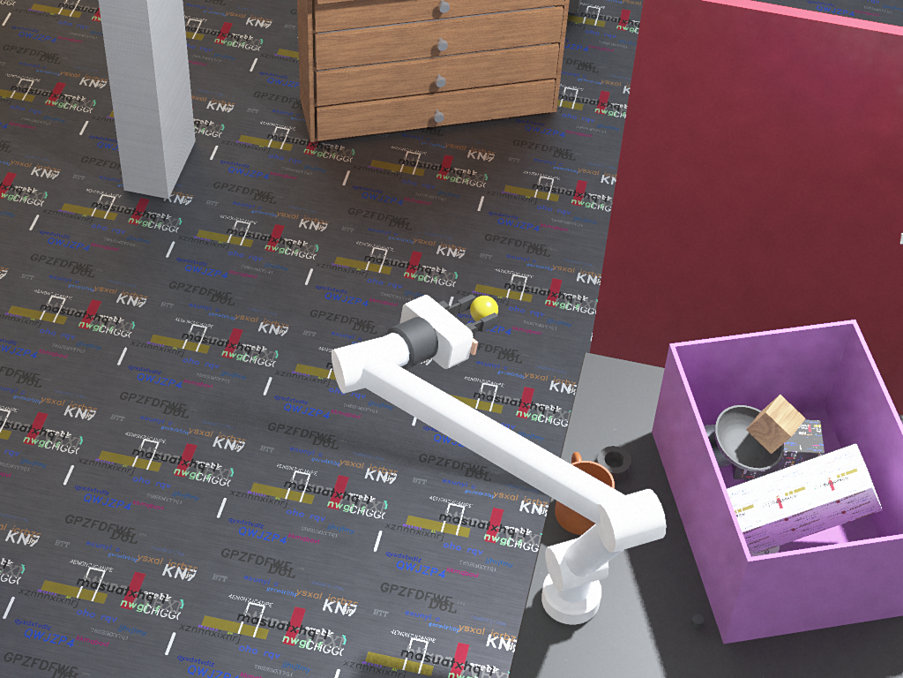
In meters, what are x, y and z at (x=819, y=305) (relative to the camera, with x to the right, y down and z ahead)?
(0.665, -0.060, 3.306)

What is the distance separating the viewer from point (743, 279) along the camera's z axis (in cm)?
329.9

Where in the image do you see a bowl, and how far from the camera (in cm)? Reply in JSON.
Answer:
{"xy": [742, 440], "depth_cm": 277.7}

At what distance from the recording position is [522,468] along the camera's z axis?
246.6 centimetres

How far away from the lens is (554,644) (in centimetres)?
269.6

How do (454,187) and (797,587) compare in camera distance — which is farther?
(454,187)

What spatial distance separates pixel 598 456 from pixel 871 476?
42.4 centimetres

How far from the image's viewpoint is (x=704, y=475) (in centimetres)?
269.9

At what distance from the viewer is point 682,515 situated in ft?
9.331

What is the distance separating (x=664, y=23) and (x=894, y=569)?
3.038ft

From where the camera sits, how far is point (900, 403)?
3.454 metres

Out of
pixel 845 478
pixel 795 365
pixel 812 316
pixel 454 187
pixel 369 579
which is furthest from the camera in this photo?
pixel 454 187

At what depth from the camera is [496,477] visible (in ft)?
12.968

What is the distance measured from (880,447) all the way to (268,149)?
2201 mm

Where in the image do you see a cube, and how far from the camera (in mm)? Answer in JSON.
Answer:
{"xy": [775, 424], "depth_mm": 2705}

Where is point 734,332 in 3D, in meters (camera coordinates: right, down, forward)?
(0.526, -0.012, 3.409)

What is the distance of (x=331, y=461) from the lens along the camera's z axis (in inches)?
155.99

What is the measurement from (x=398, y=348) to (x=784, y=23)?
804 mm

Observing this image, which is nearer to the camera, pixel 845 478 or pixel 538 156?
pixel 845 478
